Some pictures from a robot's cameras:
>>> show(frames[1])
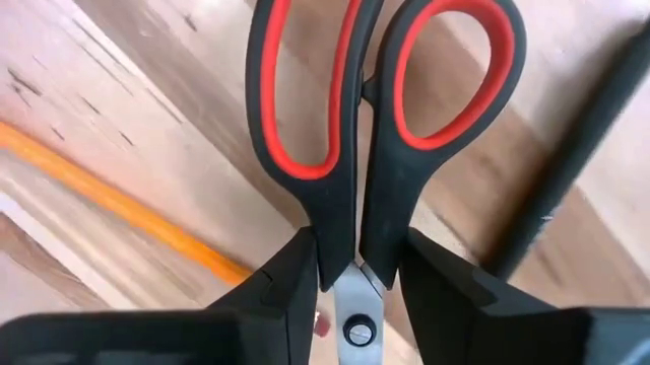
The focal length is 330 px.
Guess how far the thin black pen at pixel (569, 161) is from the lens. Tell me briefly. About 10.9 cm.
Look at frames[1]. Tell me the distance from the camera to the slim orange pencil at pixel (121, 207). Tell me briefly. Somewhere near 12.8 cm.
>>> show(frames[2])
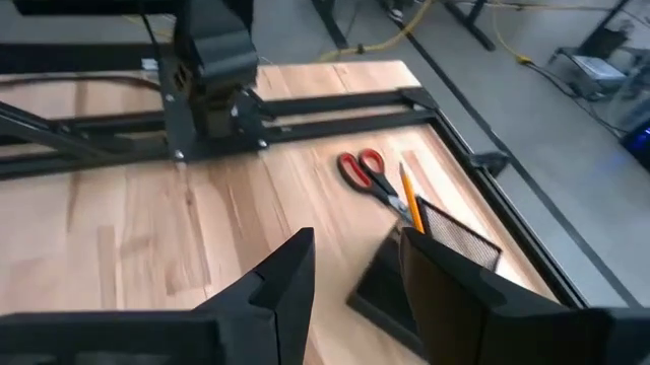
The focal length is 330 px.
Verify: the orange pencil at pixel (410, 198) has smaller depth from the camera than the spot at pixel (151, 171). yes
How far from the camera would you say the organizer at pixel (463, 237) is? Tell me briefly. About 33.9 cm.
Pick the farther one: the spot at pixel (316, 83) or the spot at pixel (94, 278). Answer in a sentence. The spot at pixel (316, 83) lies farther out.
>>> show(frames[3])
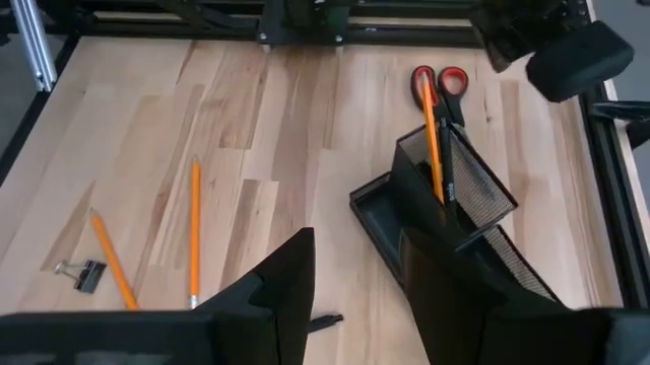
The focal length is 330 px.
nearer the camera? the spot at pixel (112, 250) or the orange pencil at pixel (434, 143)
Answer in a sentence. It's the orange pencil at pixel (434, 143).
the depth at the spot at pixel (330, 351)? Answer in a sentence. The spot at pixel (330, 351) sits about 32.1 cm away.
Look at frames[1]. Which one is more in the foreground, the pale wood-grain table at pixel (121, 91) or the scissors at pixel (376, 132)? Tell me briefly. Looks like the scissors.
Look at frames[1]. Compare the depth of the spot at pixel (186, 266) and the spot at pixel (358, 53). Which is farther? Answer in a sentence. That's the spot at pixel (186, 266).
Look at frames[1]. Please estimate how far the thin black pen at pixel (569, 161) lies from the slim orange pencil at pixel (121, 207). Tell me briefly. 16.3 cm
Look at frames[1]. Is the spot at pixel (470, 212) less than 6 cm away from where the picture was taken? no
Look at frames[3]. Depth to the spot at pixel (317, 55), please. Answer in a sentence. It's roughly 46.7 cm from the lens.
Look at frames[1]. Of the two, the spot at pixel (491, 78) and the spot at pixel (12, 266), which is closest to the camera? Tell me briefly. The spot at pixel (491, 78), by the look of it.
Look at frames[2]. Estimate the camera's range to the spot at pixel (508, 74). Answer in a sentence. It's 248.6 cm away.
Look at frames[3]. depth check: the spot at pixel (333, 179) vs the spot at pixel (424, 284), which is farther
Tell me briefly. The spot at pixel (333, 179).
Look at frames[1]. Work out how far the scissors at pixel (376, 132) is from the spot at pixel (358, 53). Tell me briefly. About 2.0 cm, straight-line.
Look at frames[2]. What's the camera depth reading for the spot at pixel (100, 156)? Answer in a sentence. It's 38.3 cm away.
